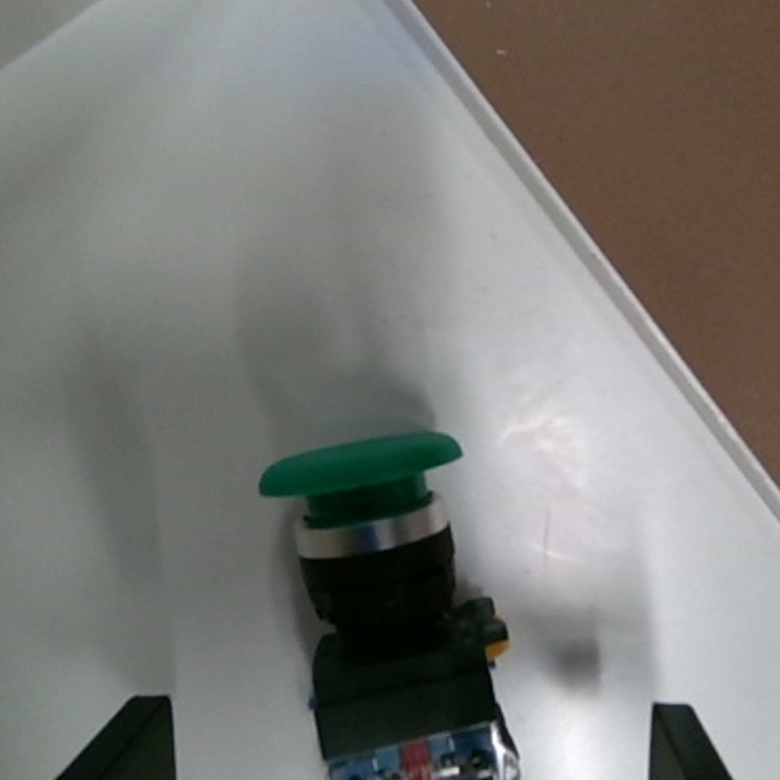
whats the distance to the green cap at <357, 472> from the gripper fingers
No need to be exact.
0.06 m
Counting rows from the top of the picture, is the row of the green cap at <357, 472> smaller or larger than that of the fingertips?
smaller
